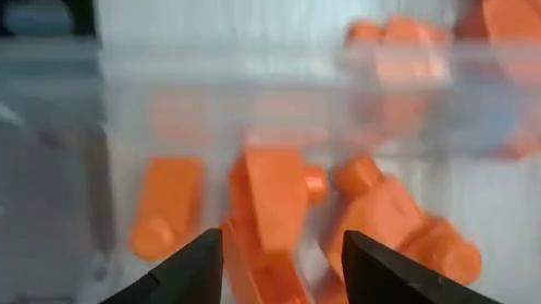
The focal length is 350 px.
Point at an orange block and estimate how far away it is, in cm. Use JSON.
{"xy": [170, 206], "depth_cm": 20.9}
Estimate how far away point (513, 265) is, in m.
0.238
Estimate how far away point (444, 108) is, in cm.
23.3
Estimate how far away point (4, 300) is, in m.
0.270
